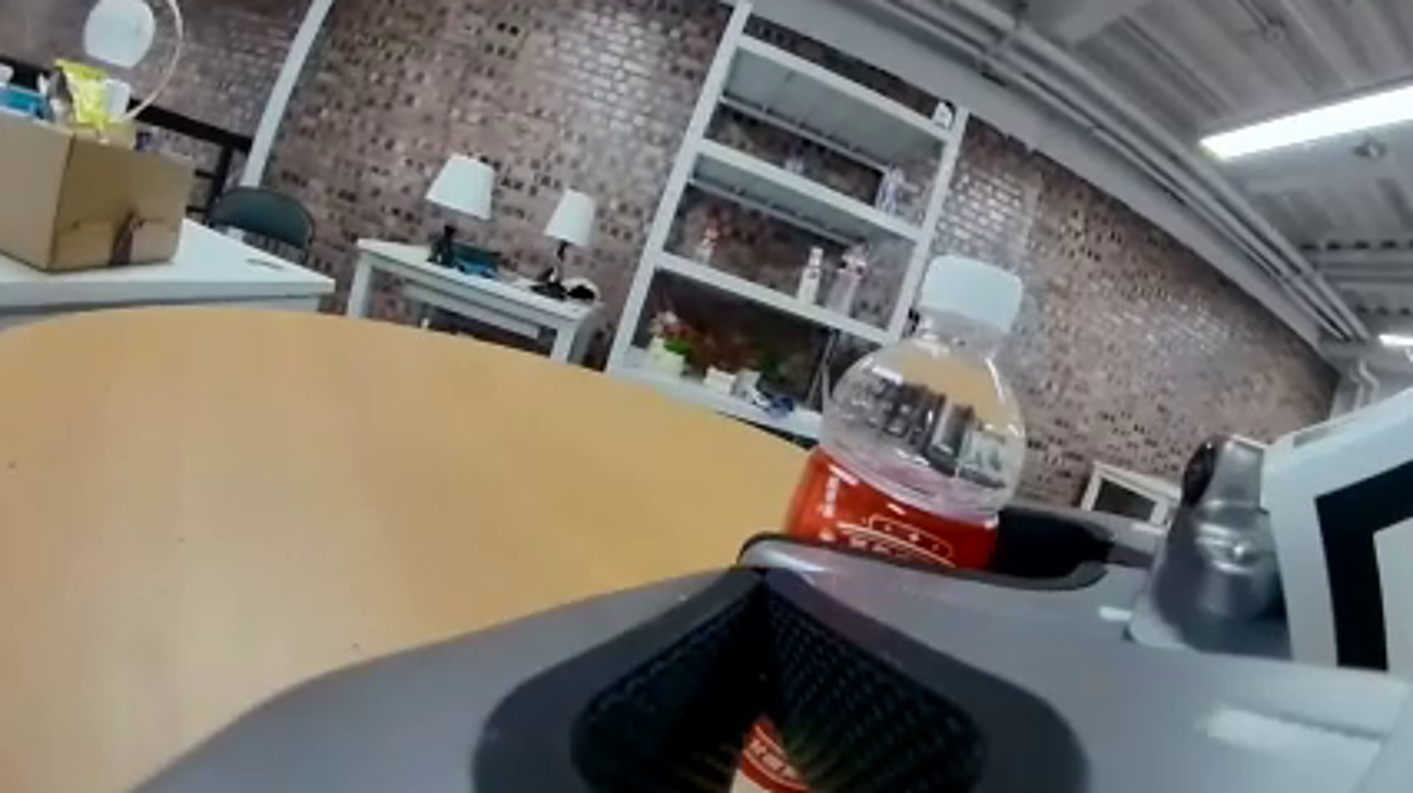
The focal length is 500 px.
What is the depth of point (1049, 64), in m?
2.16
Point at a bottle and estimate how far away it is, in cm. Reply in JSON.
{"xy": [913, 469], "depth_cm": 12.4}
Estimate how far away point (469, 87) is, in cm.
207.3
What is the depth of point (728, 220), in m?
2.35
